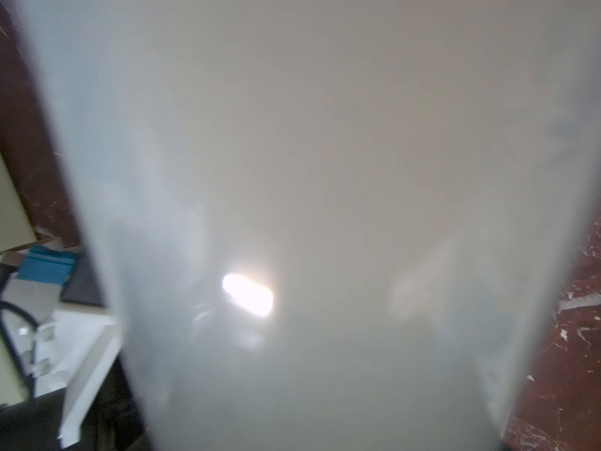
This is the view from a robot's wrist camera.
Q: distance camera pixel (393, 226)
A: Approximately 176 mm.
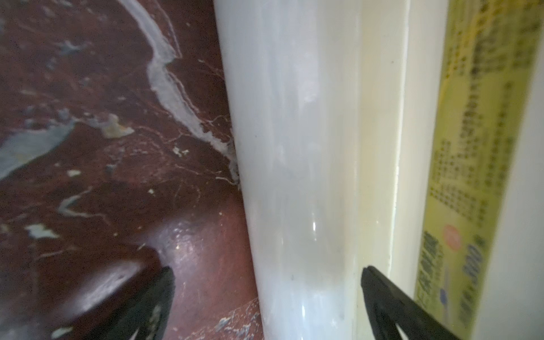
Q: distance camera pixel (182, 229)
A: Approximately 106 mm.
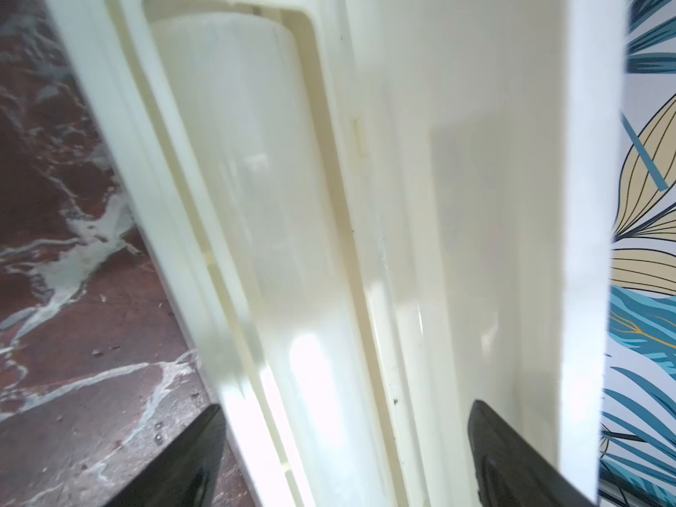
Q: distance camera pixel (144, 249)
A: Approximately 140 mm.
